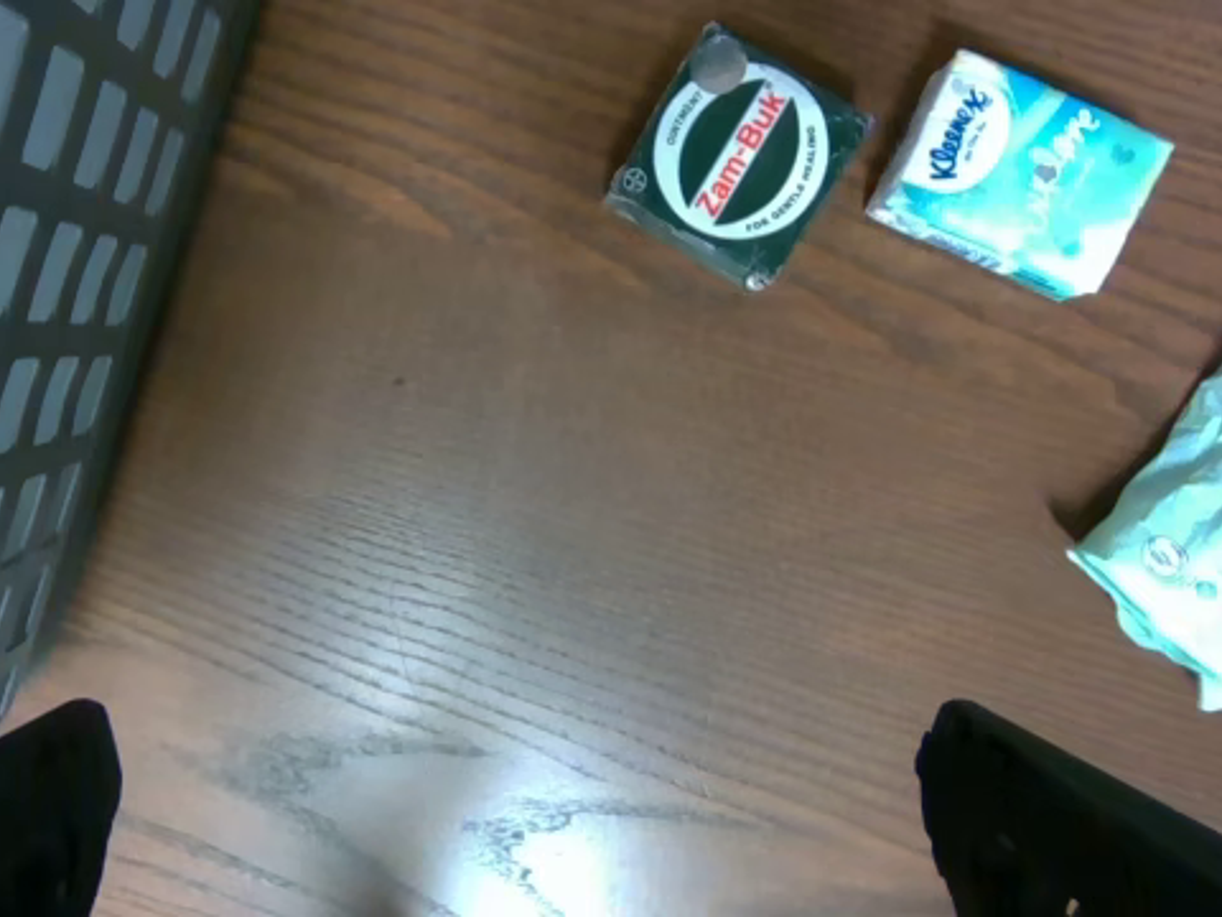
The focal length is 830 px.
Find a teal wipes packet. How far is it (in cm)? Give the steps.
Pixel: (1022, 174)
Edge pixels: (912, 127), (1127, 232)
Size in the image = √((1127 - 912)² + (232 - 127)²) = 239 px
Physical size ≈ 7.5 cm
Depth = focal length · physical size / size in the image = 830 · 7.5 / 239 = 26.0 cm
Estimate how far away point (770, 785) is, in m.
0.309
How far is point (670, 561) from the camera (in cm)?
30.3
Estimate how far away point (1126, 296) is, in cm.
28.6
